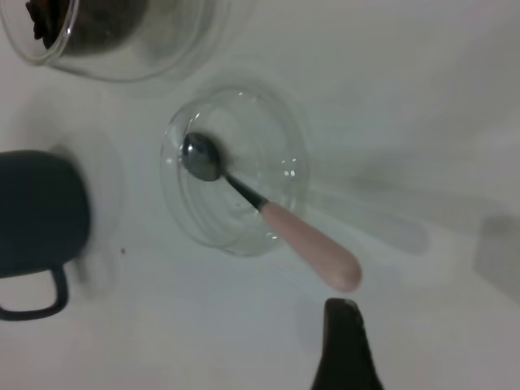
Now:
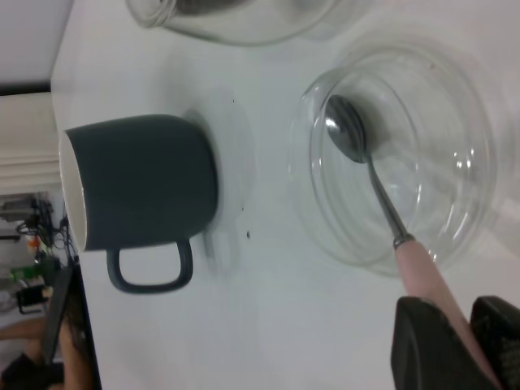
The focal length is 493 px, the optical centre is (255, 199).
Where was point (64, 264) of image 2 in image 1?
out of view
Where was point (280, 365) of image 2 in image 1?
[160, 364]
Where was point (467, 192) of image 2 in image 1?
[293, 188]
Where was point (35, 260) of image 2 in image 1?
out of view
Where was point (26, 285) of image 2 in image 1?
out of view
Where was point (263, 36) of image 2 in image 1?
[129, 79]
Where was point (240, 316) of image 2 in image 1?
[119, 330]
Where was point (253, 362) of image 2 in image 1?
[134, 370]
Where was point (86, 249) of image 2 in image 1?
out of view
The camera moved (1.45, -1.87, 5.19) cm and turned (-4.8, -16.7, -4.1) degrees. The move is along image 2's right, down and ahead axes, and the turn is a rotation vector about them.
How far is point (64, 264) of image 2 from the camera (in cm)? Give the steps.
Same point in image 1: out of view, so can't triangulate
Depth ≈ 156.4 cm
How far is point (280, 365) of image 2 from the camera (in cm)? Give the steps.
Same point in image 1: (160, 364)
Lens distortion: small
Without the rotation = (160, 364) rotated by (4.8, 16.7, 4.1) degrees = (296, 315)
Disparity in y = 315 - 365 = -50 px
Pixels from centre = 315 - 199 = 116 px
Depth = (focal length * move down - pixels from centre * move ahead) / disparity = (493 * (-1.87) - 116 * 5.19) / (-50) = (-921.91 - 602.04) / (-50) = -1523.95 / (-50) = 30.5 cm
